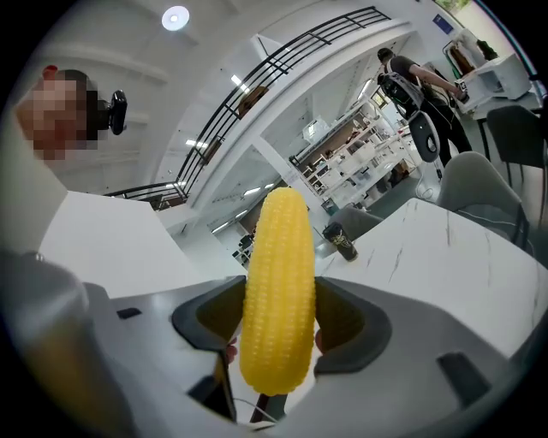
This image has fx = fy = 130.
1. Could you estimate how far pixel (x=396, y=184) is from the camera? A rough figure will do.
~1.90 m
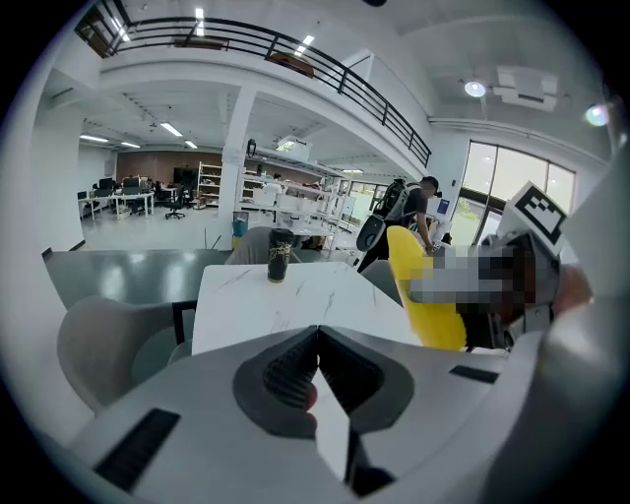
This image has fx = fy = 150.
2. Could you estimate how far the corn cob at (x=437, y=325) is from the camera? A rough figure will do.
~0.10 m
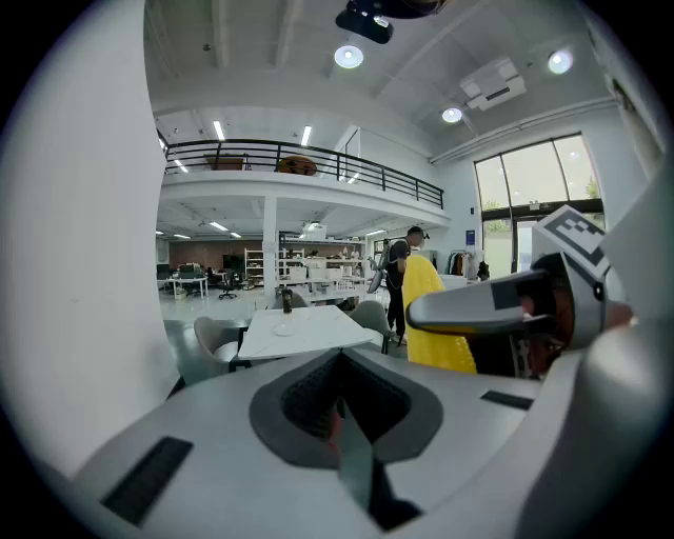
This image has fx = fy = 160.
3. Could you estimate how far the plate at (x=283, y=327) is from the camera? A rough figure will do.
~0.93 m
